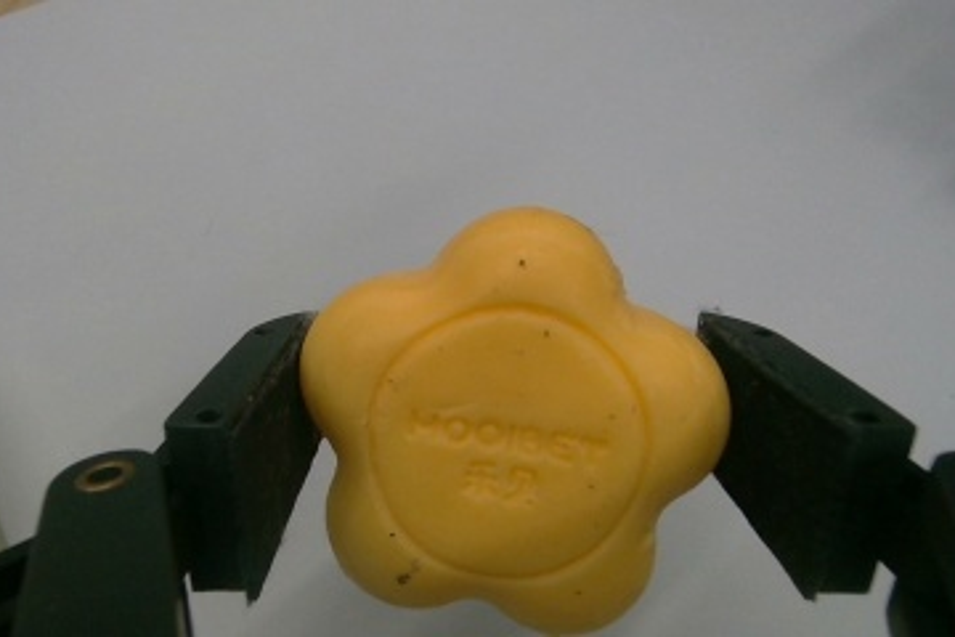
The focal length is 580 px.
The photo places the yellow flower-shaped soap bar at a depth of 7 centimetres.
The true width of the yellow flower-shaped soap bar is 5 centimetres.
